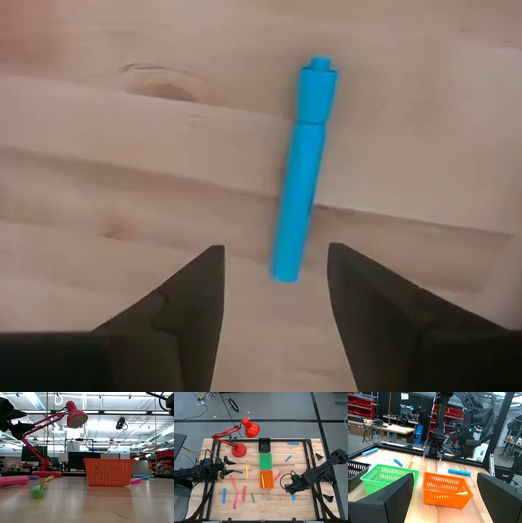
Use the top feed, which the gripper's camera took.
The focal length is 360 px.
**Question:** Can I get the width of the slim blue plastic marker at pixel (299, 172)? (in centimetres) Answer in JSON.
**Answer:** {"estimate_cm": 1.6}

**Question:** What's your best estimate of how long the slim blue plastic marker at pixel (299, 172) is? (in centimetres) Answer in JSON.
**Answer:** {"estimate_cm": 12.1}

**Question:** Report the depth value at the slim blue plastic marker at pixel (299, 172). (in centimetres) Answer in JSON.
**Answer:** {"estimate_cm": 17.8}

